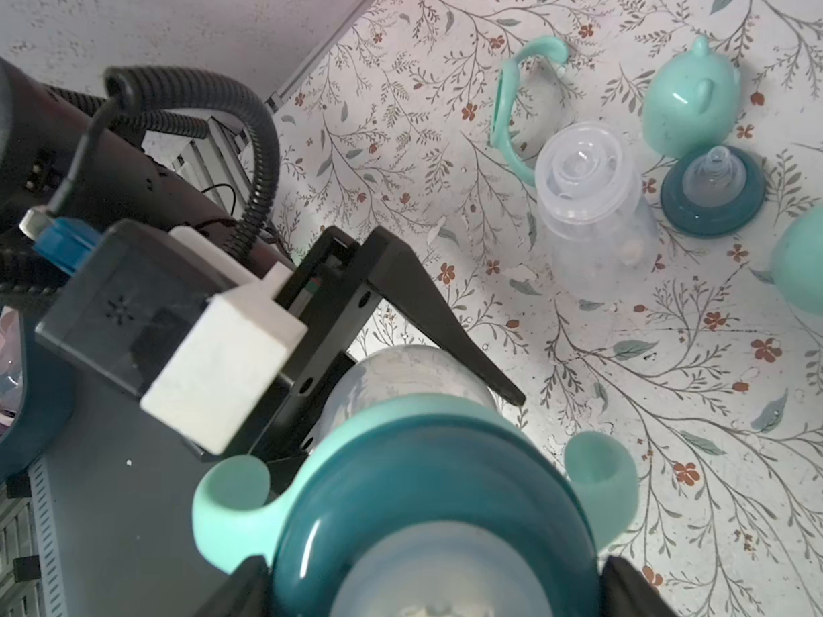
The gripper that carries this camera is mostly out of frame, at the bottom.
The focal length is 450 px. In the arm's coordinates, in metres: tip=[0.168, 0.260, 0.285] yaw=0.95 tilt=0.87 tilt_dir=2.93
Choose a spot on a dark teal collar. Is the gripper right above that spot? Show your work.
Dark teal collar: at (425, 469)
Where the gripper would land: (438, 586)
Offset right in the image ≈ 0.007 m (as if seen from straight overhead; perspective puts the point's pixel left of the landing spot)
Offset up in the image ≈ 0.021 m
Image right, in the arm's axes = (cos(yaw), sin(yaw)) = (cos(0.95), sin(0.95)) = (0.582, 0.813)
Image up, in the arm's axes = (-sin(yaw), cos(yaw)) = (-0.813, 0.582)
Move = offset right × image right + offset up × image up = 0.007 × (0.582, 0.813) + 0.021 × (-0.813, 0.582) = (-0.013, 0.018) m
Target = tip + move = (0.168, 0.260) + (-0.013, 0.018) = (0.155, 0.278) m
Distance to move = √((-0.013)² + 0.018²) = 0.022 m
Lined up (within 0.02 m)? 0.022 ≥ 0.02, so no
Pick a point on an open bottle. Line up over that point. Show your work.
Open bottle: at (593, 205)
Where the gripper would land: (438, 586)
Offset right in the image ≈ 0.030 m
Offset up in the image ≈ 0.153 m
Image right, in the arm's axes = (cos(yaw), sin(yaw)) = (cos(0.95), sin(0.95)) = (0.582, 0.813)
Image up, in the arm's axes = (-sin(yaw), cos(yaw)) = (-0.813, 0.582)
Move = offset right × image right + offset up × image up = 0.030 × (0.582, 0.813) + 0.153 × (-0.813, 0.582) = (-0.107, 0.113) m
Target = tip + move = (0.168, 0.260) + (-0.107, 0.113) = (0.061, 0.373) m
Distance to move = √((-0.107)² + 0.113²) = 0.156 m
Lined up already (within 0.02 m)? 0.156 ≥ 0.02, so no
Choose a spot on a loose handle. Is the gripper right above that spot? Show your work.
Loose handle: at (504, 99)
Where the gripper would land: (438, 586)
Offset right in the image ≈ -0.035 m (as if seen from straight overhead; perspective puts the point's pixel right of the landing spot)
Offset up in the image ≈ 0.307 m
Image right, in the arm's axes = (cos(yaw), sin(yaw)) = (cos(0.95), sin(0.95)) = (0.582, 0.813)
Image up, in the arm's axes = (-sin(yaw), cos(yaw)) = (-0.813, 0.582)
Move = offset right × image right + offset up × image up = -0.035 × (0.582, 0.813) + 0.307 × (-0.813, 0.582) = (-0.270, 0.150) m
Target = tip + move = (0.168, 0.260) + (-0.270, 0.150) = (-0.102, 0.410) m
Distance to move = √((-0.270)² + 0.150²) = 0.309 m
Lined up (within 0.02 m)? 0.309 ≥ 0.02, so no
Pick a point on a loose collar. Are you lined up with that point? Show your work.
Loose collar: at (713, 191)
Where the gripper would land: (438, 586)
Offset right in the image ≈ 0.105 m
Offset up in the image ≈ 0.206 m
Image right, in the arm's axes = (cos(yaw), sin(yaw)) = (cos(0.95), sin(0.95)) = (0.582, 0.813)
Image up, in the arm's axes = (-sin(yaw), cos(yaw)) = (-0.813, 0.582)
Move = offset right × image right + offset up × image up = 0.105 × (0.582, 0.813) + 0.206 × (-0.813, 0.582) = (-0.106, 0.205) m
Target = tip + move = (0.168, 0.260) + (-0.106, 0.205) = (0.062, 0.465) m
Distance to move = √((-0.106)² + 0.205²) = 0.231 m
Lined up (within 0.02 m)? 0.231 ≥ 0.02, so no
